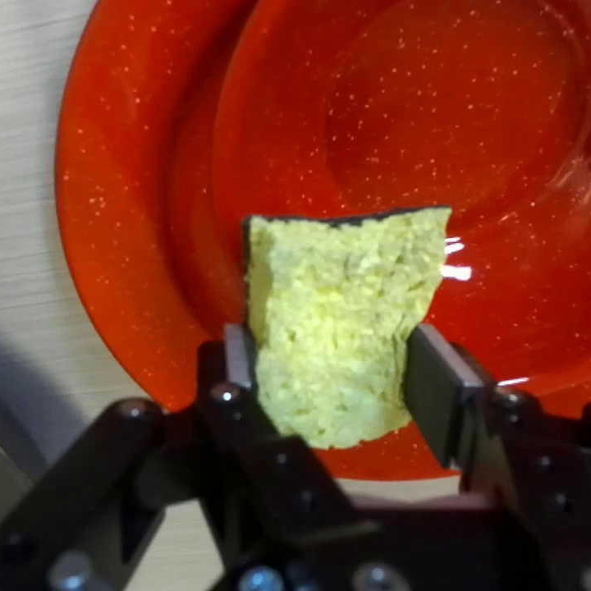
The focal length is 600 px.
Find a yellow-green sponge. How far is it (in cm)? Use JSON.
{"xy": [345, 304], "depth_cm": 15.1}
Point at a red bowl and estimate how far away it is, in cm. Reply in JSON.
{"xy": [451, 115], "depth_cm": 21.0}
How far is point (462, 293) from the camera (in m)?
0.231
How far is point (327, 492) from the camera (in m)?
0.092
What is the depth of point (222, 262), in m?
0.239
